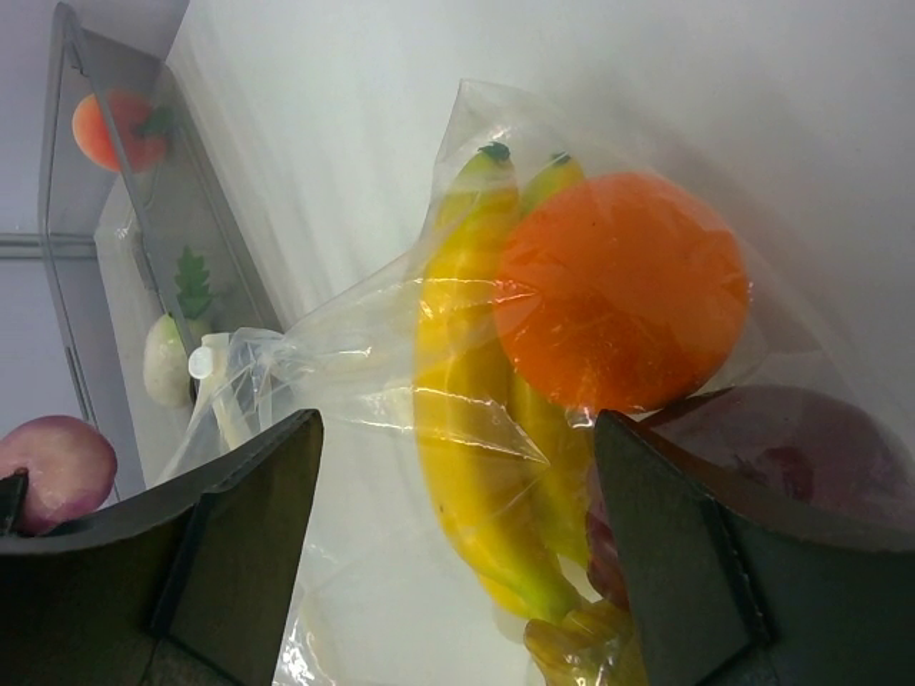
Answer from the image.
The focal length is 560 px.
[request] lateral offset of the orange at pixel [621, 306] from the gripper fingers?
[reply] 4.3 cm to the right
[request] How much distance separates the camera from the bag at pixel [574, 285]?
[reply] 14.9 cm
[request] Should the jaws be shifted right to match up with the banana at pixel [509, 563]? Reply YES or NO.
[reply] YES
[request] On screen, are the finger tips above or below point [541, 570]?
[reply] above
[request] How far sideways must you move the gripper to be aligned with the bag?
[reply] 3.1 cm to the right
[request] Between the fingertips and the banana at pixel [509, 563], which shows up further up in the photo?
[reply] the fingertips
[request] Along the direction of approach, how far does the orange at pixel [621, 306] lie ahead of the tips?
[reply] 2.0 cm
